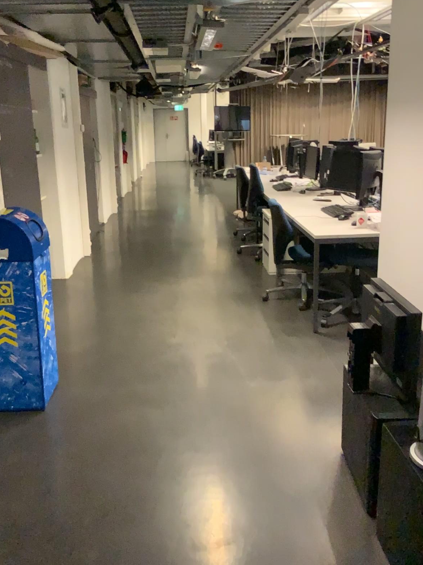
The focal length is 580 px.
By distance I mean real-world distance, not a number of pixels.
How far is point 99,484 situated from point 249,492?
0.65 meters

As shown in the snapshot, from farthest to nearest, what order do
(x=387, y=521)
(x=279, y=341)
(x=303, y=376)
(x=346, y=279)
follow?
(x=346, y=279) > (x=279, y=341) > (x=303, y=376) > (x=387, y=521)

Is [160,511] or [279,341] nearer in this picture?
[160,511]

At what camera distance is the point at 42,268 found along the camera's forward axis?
10.5 feet

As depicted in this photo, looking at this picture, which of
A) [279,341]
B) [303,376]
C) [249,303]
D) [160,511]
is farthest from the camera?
[249,303]

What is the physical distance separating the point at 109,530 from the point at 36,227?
1732 mm

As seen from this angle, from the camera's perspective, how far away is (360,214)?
14.2ft

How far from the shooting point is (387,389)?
2320mm

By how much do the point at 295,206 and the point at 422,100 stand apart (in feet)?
8.60

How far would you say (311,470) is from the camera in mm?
2620

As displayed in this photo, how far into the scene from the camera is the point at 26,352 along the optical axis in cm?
311

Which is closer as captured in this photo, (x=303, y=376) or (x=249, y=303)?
(x=303, y=376)

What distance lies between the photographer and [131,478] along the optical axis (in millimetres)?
2565

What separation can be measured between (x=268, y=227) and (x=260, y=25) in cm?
169

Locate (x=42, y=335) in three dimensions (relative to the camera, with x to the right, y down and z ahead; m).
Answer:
(-0.93, 0.29, 3.16)

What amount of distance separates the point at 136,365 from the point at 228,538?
1.67 m

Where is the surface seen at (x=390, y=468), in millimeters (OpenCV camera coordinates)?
(622, 646, 2059)

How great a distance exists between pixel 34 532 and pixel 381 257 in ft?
5.78

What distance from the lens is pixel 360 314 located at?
250 centimetres

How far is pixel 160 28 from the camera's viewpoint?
3.51 metres

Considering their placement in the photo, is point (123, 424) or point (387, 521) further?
point (123, 424)

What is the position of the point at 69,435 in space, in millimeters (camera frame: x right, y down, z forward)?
(-718, 772, 2917)

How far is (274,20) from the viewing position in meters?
3.59
